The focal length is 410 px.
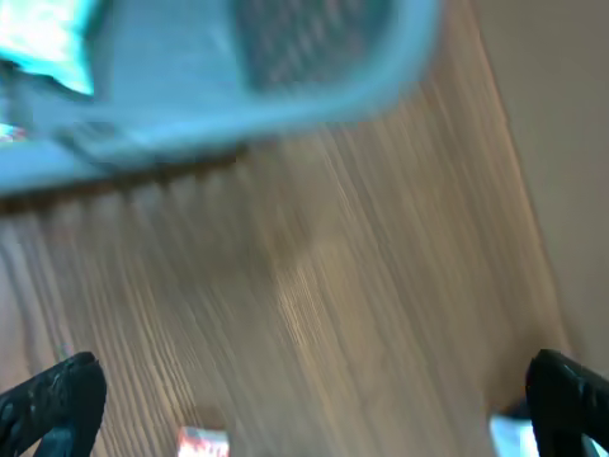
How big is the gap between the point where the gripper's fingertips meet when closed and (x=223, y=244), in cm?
36.4

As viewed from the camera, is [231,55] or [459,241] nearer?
[231,55]

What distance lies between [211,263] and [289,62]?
22.8cm

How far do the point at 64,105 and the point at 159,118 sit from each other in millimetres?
270

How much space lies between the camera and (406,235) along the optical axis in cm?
51.3

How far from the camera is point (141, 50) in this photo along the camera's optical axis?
1.297ft

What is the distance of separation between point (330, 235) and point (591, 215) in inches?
12.56

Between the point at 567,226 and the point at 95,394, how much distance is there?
0.581 m

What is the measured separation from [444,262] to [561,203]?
0.553ft

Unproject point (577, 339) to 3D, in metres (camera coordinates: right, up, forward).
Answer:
(0.391, -0.159, 0.569)

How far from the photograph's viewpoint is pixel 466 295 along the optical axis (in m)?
0.535

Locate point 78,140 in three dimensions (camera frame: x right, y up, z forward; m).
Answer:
(-0.085, 0.033, 0.157)

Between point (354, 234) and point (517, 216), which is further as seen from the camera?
point (517, 216)

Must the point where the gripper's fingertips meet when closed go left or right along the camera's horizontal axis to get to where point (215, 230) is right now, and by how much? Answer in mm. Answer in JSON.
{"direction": "left", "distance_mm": 98}

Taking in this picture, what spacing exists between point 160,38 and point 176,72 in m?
0.036

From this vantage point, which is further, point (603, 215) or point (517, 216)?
point (517, 216)

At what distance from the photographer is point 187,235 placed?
0.437 metres

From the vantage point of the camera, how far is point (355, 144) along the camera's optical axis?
49.9 centimetres

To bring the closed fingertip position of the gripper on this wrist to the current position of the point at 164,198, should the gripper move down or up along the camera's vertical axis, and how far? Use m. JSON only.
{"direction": "up", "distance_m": 0.065}

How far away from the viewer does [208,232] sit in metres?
0.444

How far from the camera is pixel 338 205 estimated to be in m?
0.489

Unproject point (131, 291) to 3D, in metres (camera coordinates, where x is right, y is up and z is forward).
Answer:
(-0.174, -0.063, 0.419)

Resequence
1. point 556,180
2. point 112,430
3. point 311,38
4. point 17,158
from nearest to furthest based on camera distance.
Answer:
point 17,158
point 311,38
point 112,430
point 556,180

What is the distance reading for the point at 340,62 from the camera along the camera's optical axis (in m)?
0.223

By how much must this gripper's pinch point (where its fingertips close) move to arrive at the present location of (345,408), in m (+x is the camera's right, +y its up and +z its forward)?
(0.046, -0.177, 0.385)

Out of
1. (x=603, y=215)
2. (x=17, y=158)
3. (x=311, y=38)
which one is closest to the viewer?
(x=17, y=158)

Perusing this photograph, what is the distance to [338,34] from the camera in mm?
239
